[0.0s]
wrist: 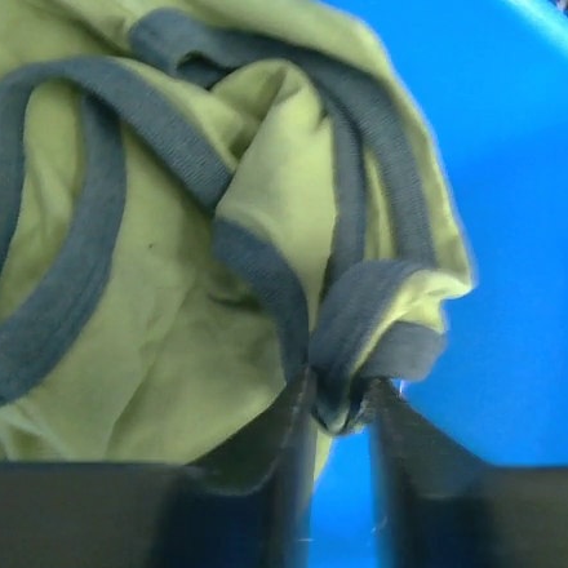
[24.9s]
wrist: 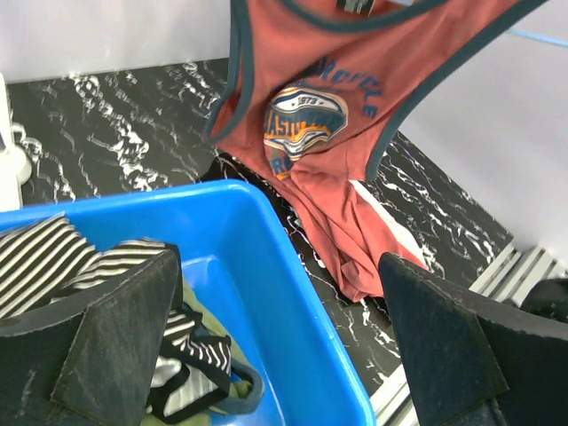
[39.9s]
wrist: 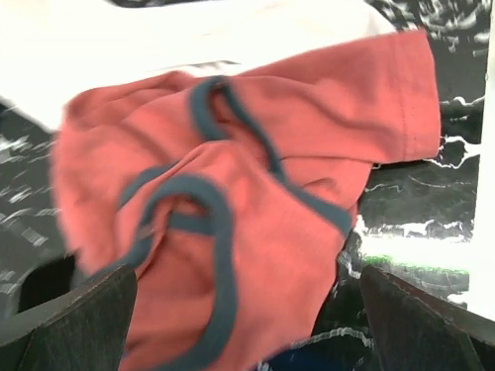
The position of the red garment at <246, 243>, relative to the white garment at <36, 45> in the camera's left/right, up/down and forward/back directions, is 181 mm to the right, 166 mm down and 79 mm back.
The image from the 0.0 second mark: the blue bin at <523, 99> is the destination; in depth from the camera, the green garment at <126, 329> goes farther
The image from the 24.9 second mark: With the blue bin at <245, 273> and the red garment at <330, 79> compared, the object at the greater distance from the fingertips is the red garment.
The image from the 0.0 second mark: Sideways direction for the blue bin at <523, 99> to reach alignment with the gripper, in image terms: left.
